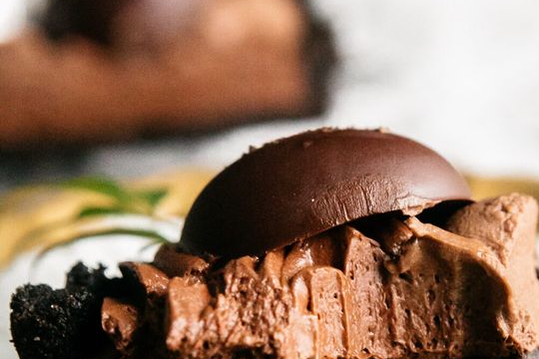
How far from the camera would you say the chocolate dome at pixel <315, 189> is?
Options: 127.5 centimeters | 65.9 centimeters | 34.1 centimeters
34.1 centimeters

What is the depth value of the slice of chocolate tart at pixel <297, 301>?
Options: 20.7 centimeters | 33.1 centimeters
33.1 centimeters

